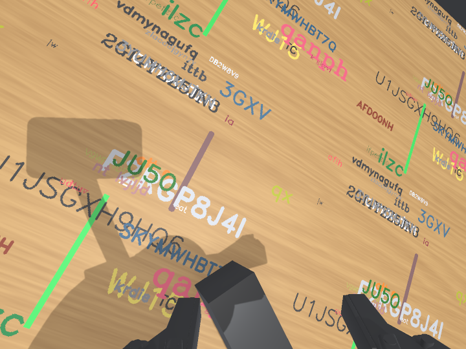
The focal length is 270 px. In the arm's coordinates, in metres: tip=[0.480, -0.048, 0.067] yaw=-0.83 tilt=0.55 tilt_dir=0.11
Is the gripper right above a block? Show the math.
Block: at (241, 309)
Going straight down, the gripper lands at: (215, 265)
Offset right in the image: about 0.005 m
Offset up in the image: about -0.022 m
Image right, in the arm's axes = (cos(yaw), sin(yaw)) = (cos(-0.83), sin(-0.83)) = (0.675, -0.738)
Image up, in the arm's axes = (-sin(yaw), cos(yaw)) = (0.738, 0.675)
Move = offset right * image right + offset up * image up = 0.005 * (0.675, -0.738) + (-0.022) * (0.738, 0.675) = (-0.013, -0.019) m
New position = tip + move = (0.480, -0.048) + (-0.013, -0.019) = (0.467, -0.067) m
Length of the move = sqrt((-0.013)^2 + (-0.019)^2) = 0.023 m
Lined up (within 0.02 m)? 0.023 >= 0.02, so no
